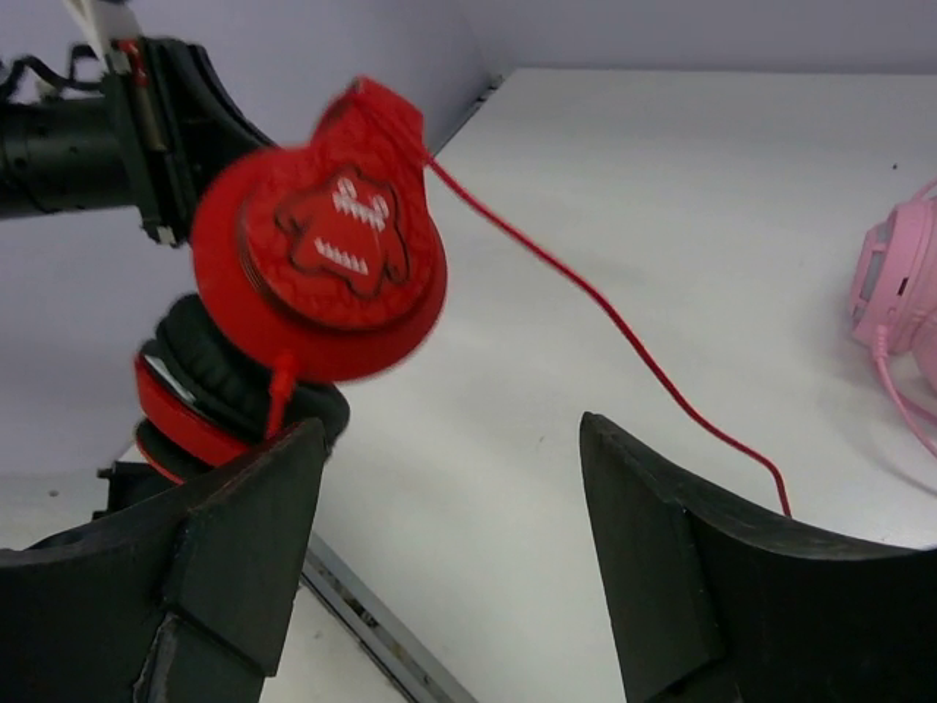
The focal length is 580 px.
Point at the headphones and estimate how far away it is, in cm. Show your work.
Location: (316, 245)
Opposite edges: (197, 212), (381, 370)
Size in pixels = sqrt((381 - 197)**2 + (370 - 212)**2) = 243 px
Physical size ~ 7.6 cm
Depth = focal length * physical size / size in pixels = 580 * 7.6 / 243 = 18.1 cm
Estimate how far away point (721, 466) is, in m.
0.427
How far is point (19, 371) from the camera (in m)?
0.639
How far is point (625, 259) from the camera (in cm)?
58.3
